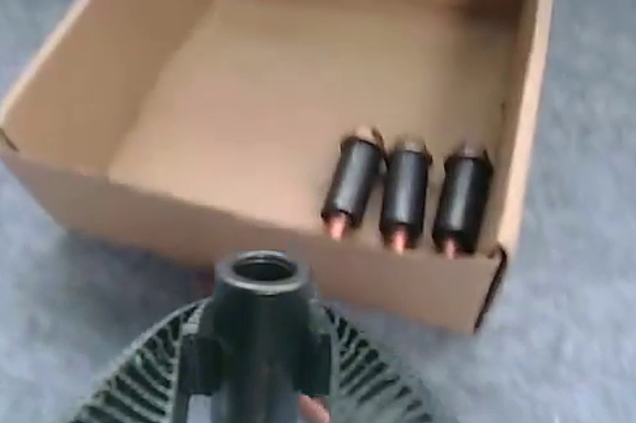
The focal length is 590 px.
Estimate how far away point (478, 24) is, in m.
0.32
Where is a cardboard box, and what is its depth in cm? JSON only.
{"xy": [175, 123], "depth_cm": 29.3}
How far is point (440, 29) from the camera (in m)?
0.32
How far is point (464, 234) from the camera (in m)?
0.23
